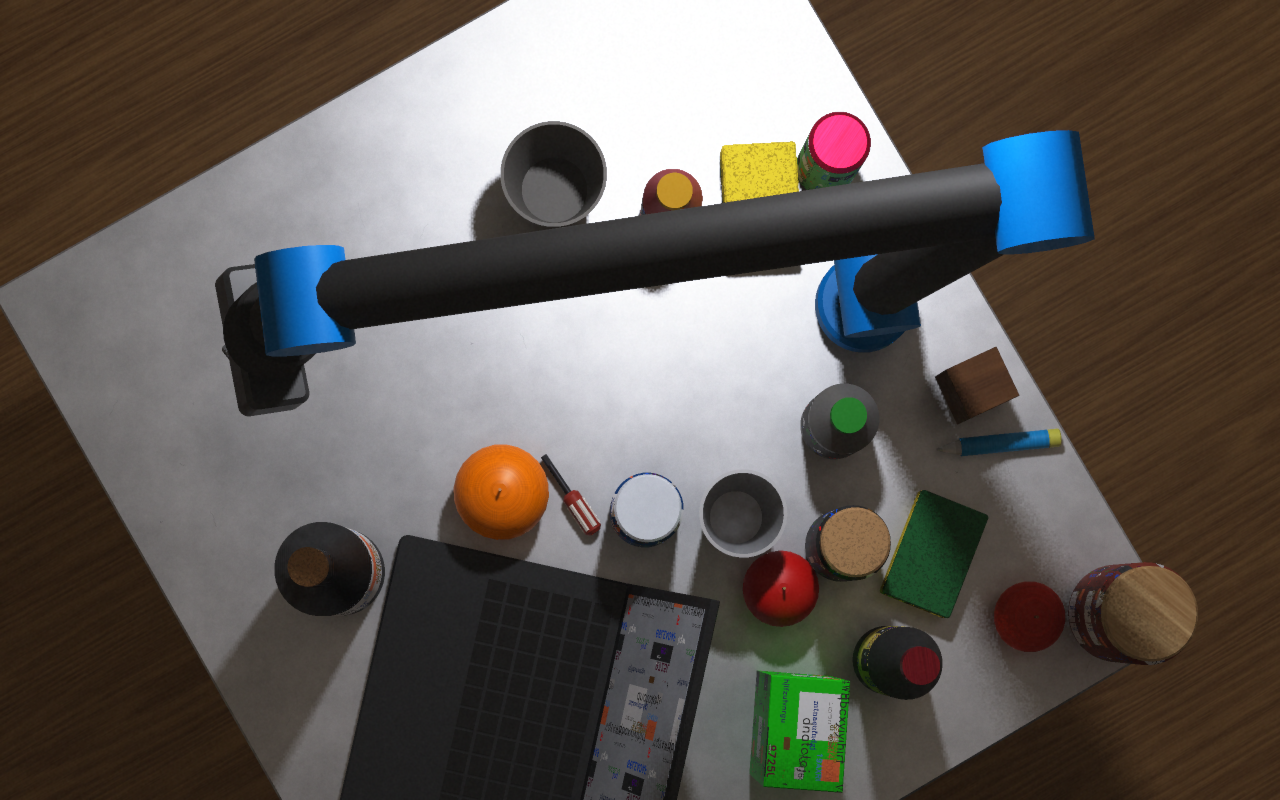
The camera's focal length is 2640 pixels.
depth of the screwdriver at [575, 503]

2.3 meters

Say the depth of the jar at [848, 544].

2.2 meters

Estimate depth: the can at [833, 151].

2.2 meters

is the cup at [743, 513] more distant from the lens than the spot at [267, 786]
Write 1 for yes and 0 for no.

0

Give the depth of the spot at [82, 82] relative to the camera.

3.2 meters

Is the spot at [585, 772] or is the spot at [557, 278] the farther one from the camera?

the spot at [585, 772]

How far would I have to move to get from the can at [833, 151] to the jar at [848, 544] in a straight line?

0.3 meters

